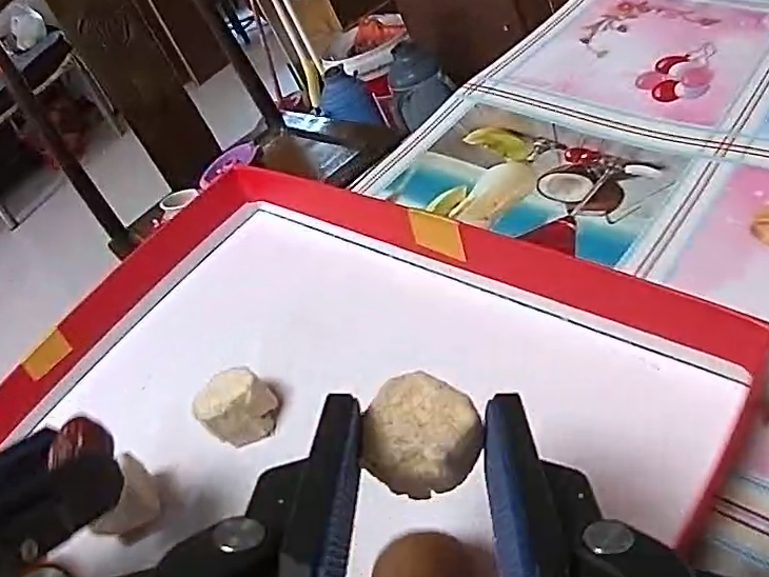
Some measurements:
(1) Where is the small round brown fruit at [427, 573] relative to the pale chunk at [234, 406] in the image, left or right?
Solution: Right
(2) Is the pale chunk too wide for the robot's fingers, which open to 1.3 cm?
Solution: Yes
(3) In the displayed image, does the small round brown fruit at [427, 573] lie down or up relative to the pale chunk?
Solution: Down
